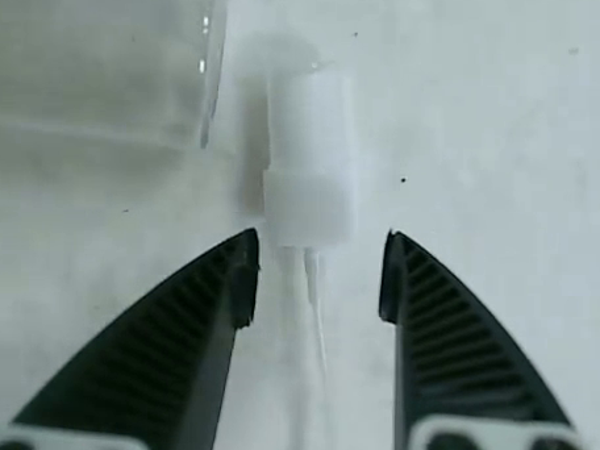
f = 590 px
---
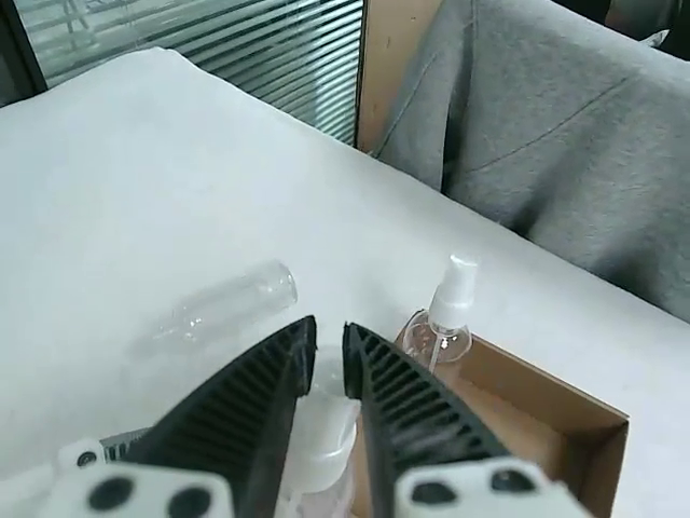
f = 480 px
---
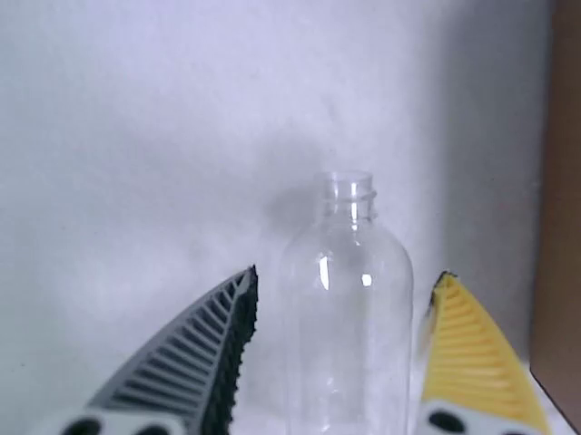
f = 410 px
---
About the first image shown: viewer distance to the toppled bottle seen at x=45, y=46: 14 cm.
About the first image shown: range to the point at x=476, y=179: 16 cm.
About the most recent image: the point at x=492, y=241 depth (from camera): 15 cm.
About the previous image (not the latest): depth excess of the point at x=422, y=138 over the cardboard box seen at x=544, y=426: 17 cm.
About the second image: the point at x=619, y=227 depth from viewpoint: 44 cm.
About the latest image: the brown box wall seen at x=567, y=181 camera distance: 13 cm.
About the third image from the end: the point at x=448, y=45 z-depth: 15 cm.
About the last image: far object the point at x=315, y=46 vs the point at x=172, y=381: The point at x=315, y=46.
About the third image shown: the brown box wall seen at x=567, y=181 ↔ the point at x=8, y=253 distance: 20 cm.
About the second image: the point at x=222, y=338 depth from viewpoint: 40 cm.
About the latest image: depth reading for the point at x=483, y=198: 14 cm.
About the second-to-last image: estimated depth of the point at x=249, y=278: 44 cm.
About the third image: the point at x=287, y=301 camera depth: 16 cm.
